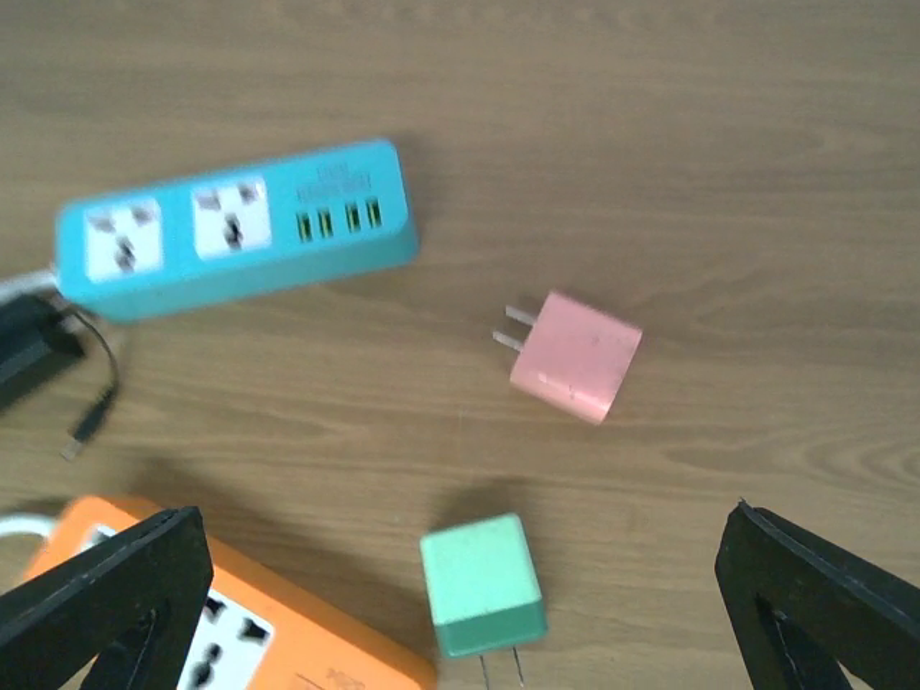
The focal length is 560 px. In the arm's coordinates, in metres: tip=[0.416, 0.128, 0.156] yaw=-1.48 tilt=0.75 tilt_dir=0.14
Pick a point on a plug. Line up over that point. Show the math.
Plug: pixel (480, 575)
Where the gripper would land: (482, 525)
Offset right in the picture: about -0.002 m
Offset up in the picture: about -0.017 m
Picture right, in the arm's axes = (cos(yaw), sin(yaw)) = (cos(-1.48), sin(-1.48)) = (0.091, -0.996)
Picture up, in the arm's axes = (-sin(yaw), cos(yaw)) = (0.996, 0.091)
Move = offset right * picture right + offset up * picture up = -0.002 * (0.091, -0.996) + (-0.017) * (0.996, 0.091) = (-0.017, 0.000) m
New position = tip + move = (0.416, 0.128) + (-0.017, 0.000) = (0.399, 0.128) m
Distance to move = sqrt((-0.017)^2 + 0.000^2) = 0.017 m
Already lined up (within 0.02 m)? 0.017 < 0.02, so yes
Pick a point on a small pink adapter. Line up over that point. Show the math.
Small pink adapter: pixel (577, 351)
Where the gripper would land: (482, 525)
Offset right in the picture: about 0.039 m
Offset up in the picture: about 0.068 m
Picture right, in the arm's axes = (cos(yaw), sin(yaw)) = (cos(-1.48), sin(-1.48)) = (0.091, -0.996)
Picture up, in the arm's axes = (-sin(yaw), cos(yaw)) = (0.996, 0.091)
Move = offset right * picture right + offset up * picture up = 0.039 * (0.091, -0.996) + 0.068 * (0.996, 0.091) = (0.071, -0.033) m
New position = tip + move = (0.416, 0.128) + (0.071, -0.033) = (0.487, 0.095) m
Distance to move = sqrt(0.071^2 + (-0.033)^2) = 0.078 m
Already lined up (within 0.02 m)? 0.078 >= 0.02, so no
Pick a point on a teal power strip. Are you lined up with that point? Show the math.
Teal power strip: pixel (237, 233)
Where the gripper would land: (482, 525)
Offset right in the picture: about -0.105 m
Offset up in the picture: about 0.124 m
Picture right, in the arm's axes = (cos(yaw), sin(yaw)) = (cos(-1.48), sin(-1.48)) = (0.091, -0.996)
Picture up, in the arm's axes = (-sin(yaw), cos(yaw)) = (0.996, 0.091)
Move = offset right * picture right + offset up * picture up = -0.105 * (0.091, -0.996) + 0.124 * (0.996, 0.091) = (0.114, 0.116) m
New position = tip + move = (0.416, 0.128) + (0.114, 0.116) = (0.530, 0.244) m
Distance to move = sqrt(0.114^2 + 0.116^2) = 0.163 m
Lined up (within 0.02 m)? 0.163 >= 0.02, so no
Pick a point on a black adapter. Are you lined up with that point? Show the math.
Black adapter: pixel (39, 348)
Where the gripper would land: (482, 525)
Offset right in the picture: about -0.193 m
Offset up in the picture: about 0.076 m
Picture right, in the arm's axes = (cos(yaw), sin(yaw)) = (cos(-1.48), sin(-1.48)) = (0.091, -0.996)
Picture up, in the arm's axes = (-sin(yaw), cos(yaw)) = (0.996, 0.091)
Move = offset right * picture right + offset up * picture up = -0.193 * (0.091, -0.996) + 0.076 * (0.996, 0.091) = (0.058, 0.199) m
New position = tip + move = (0.416, 0.128) + (0.058, 0.199) = (0.474, 0.327) m
Distance to move = sqrt(0.058^2 + 0.199^2) = 0.207 m
Lined up (within 0.02 m)? 0.207 >= 0.02, so no
